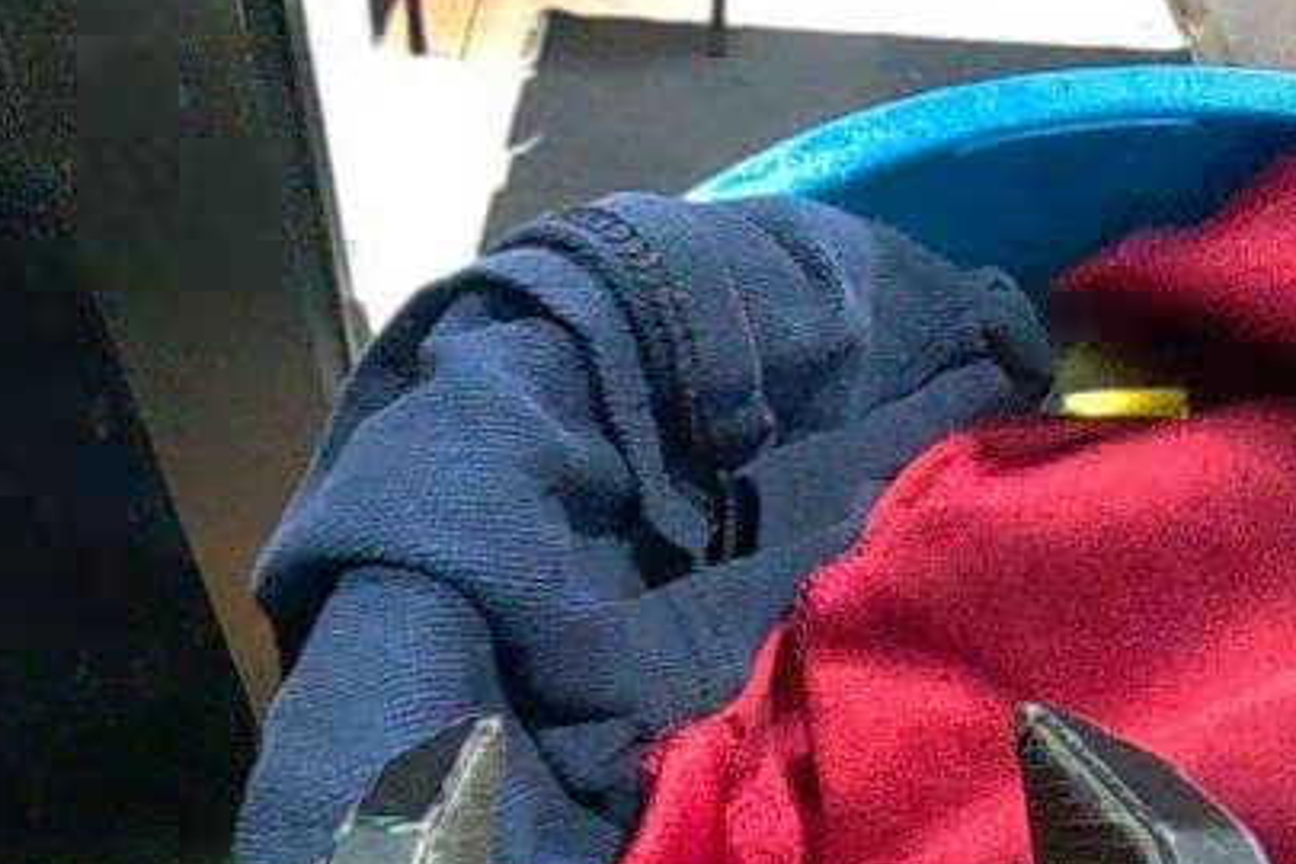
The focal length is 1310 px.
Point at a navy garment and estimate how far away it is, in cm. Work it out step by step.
Location: (600, 452)
Endpoints: (375, 346), (742, 679)
Size in pixels = √((742 − 375)² + (679 − 346)²) = 496 px
Physical size ≈ 8.2 cm
Depth = focal length × physical size ÷ size in pixels = 1310 × 8.2 ÷ 496 = 21.7 cm
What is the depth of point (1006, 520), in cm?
20.7
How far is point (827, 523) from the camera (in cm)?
23.3
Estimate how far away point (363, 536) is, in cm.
17.4
